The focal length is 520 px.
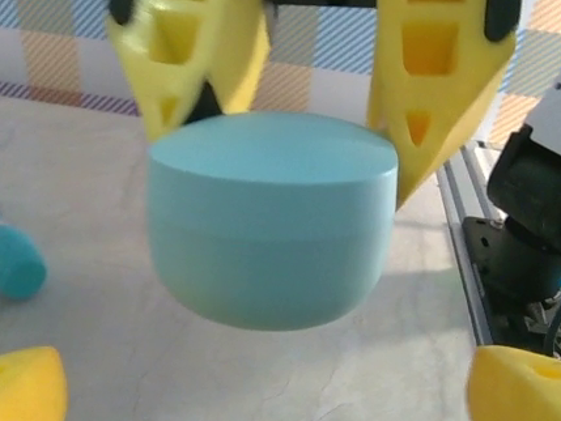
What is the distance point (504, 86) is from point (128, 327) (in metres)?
0.577

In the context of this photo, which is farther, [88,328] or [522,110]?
[522,110]

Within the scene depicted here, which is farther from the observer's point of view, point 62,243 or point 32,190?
point 32,190

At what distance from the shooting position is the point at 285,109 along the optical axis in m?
0.753

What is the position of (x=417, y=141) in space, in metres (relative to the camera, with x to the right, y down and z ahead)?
(0.026, -0.013, 0.097)

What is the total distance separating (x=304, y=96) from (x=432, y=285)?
367 mm

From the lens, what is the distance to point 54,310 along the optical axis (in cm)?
40.1

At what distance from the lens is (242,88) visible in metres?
0.120

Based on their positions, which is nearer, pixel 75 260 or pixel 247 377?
pixel 247 377

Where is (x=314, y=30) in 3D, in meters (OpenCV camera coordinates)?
(0.046, -0.244, 0.686)

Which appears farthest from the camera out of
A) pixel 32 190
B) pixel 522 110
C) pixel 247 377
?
pixel 522 110

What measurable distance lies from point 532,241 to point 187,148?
41.1cm

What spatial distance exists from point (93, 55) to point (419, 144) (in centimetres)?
74.9

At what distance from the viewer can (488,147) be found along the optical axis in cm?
72.9

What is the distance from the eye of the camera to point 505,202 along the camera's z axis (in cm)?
41.6

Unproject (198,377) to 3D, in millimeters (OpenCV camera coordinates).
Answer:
(-59, 118, 368)

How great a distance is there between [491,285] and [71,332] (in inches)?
13.98

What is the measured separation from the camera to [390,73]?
9.6cm

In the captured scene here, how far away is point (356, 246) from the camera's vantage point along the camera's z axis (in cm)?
6.9

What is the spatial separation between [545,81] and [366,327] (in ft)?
1.545

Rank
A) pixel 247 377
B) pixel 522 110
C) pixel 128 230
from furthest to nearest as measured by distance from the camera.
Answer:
pixel 522 110 > pixel 128 230 > pixel 247 377

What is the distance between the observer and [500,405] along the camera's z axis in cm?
8.2

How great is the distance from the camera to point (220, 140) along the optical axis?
79 millimetres
